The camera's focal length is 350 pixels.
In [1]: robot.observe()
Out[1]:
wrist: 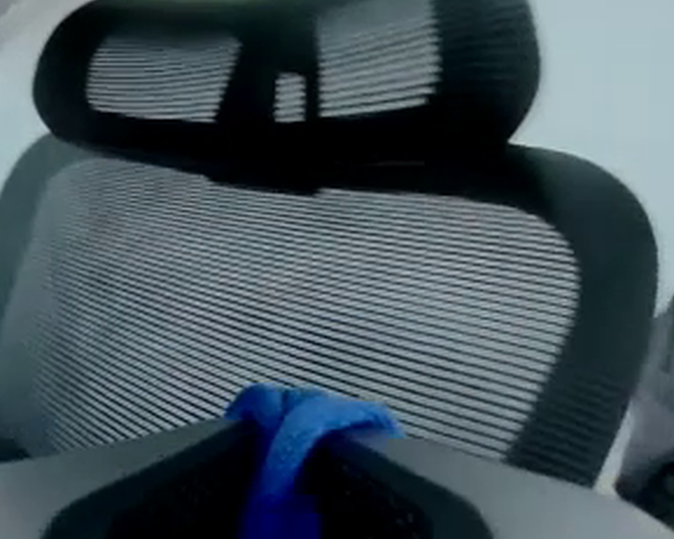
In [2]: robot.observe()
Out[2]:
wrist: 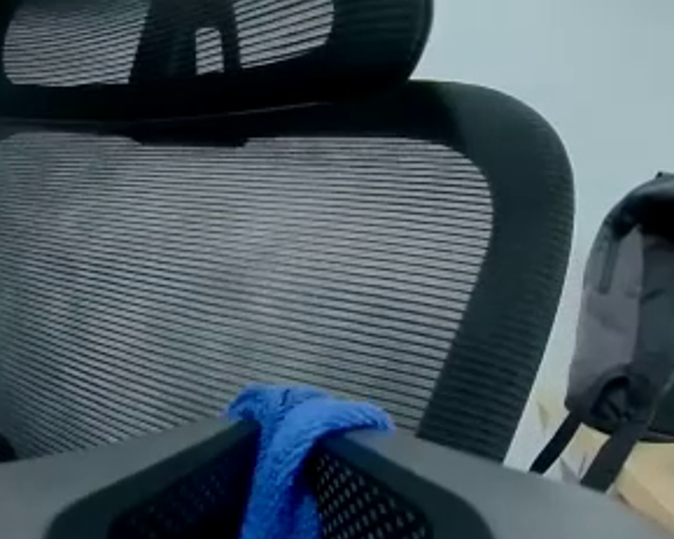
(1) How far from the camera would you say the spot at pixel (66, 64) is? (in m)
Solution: 0.188m
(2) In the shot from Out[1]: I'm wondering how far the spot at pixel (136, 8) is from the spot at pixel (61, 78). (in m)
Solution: 0.087m
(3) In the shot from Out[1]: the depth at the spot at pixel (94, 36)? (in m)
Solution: 0.213m
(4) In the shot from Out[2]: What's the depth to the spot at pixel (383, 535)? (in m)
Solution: 0.071m
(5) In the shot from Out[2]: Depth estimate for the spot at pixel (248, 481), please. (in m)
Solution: 0.094m
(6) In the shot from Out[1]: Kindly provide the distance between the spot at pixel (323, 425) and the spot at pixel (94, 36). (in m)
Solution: 0.329m
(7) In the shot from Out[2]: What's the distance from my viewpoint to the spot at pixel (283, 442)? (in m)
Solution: 0.095m
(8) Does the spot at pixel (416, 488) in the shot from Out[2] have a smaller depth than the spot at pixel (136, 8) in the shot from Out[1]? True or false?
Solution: true
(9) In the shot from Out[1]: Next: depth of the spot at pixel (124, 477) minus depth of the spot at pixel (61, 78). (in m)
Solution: -0.151m
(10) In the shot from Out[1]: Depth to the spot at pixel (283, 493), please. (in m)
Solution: 0.091m
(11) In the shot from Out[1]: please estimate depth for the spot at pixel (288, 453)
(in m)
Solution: 0.092m
